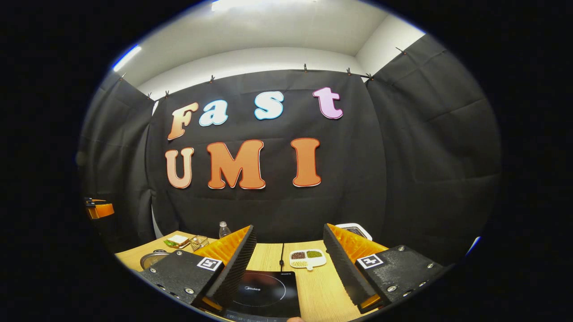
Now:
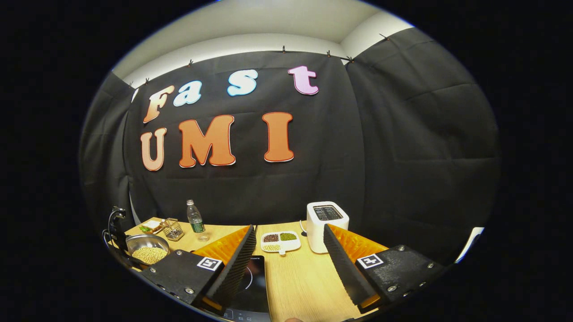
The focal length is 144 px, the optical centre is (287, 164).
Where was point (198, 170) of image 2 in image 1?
[228, 192]
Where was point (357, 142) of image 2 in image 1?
[379, 165]
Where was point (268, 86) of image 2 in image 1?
[295, 110]
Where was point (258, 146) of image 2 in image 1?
[287, 171]
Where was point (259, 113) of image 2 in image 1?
[288, 139]
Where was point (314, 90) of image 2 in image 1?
[338, 114]
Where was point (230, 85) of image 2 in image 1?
[257, 107]
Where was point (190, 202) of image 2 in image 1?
[222, 223]
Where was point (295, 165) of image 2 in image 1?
[322, 189]
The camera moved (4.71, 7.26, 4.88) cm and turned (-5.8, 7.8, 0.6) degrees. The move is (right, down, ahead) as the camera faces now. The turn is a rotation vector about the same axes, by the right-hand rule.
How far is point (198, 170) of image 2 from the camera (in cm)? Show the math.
Same point in image 1: (228, 192)
Lens distortion: too large to triangulate
Estimated depth ≈ 70.4 cm
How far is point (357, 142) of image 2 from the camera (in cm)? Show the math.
Same point in image 1: (379, 165)
Lens distortion: too large to triangulate
Estimated depth ≈ 84.1 cm
